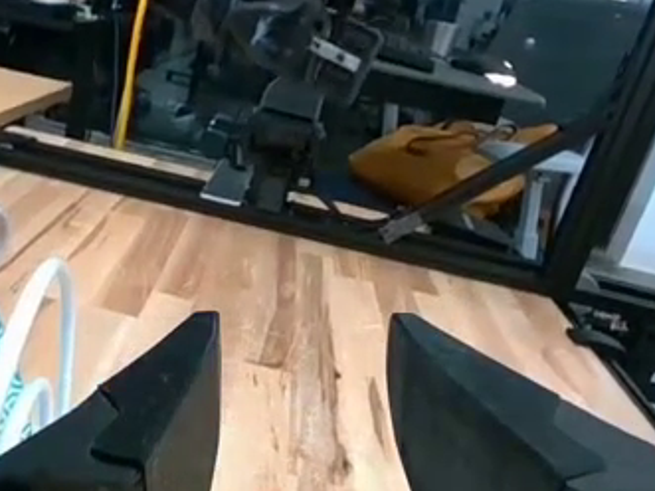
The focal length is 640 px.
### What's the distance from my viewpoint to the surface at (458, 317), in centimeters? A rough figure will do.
I'd estimate 71 centimeters.

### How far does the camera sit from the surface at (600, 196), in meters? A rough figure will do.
0.80 meters, roughly.

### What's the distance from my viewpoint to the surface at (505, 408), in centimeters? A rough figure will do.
Roughly 7 centimeters.

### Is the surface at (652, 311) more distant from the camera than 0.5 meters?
Yes

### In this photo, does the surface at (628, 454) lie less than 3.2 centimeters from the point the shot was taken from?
No

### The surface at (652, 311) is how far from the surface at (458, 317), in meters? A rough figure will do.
Just about 0.28 meters.

